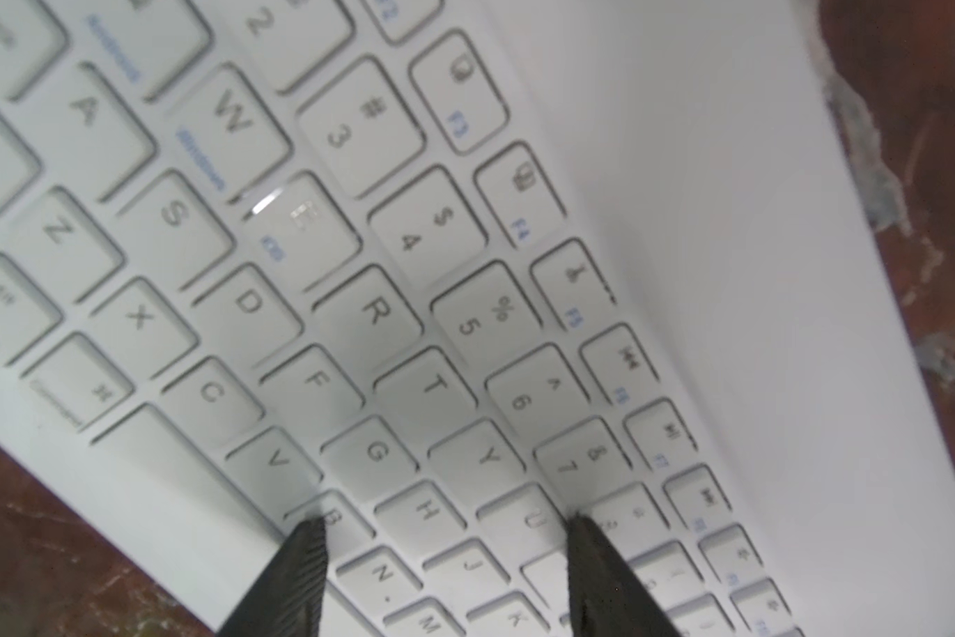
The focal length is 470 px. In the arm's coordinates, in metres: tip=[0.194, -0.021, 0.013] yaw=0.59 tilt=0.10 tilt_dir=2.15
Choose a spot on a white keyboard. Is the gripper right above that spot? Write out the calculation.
White keyboard: at (161, 137)
Where the gripper would land: (440, 538)
Offset right in the picture ~ -0.041 m
Offset up in the picture ~ 0.073 m
Picture right, in the arm's axes = (cos(yaw), sin(yaw)) = (cos(0.59), sin(0.59)) = (0.831, 0.556)
Picture up, in the arm's axes = (-sin(yaw), cos(yaw)) = (-0.556, 0.831)
Move = offset right * picture right + offset up * picture up = -0.041 * (0.831, 0.556) + 0.073 * (-0.556, 0.831) = (-0.075, 0.038) m
Goal = tip + move = (0.194, -0.021) + (-0.075, 0.038) = (0.119, 0.017) m
Distance to move = sqrt((-0.075)**2 + 0.038**2) = 0.084 m
Lined up (within 0.02 m)? 0.084 >= 0.02, so no
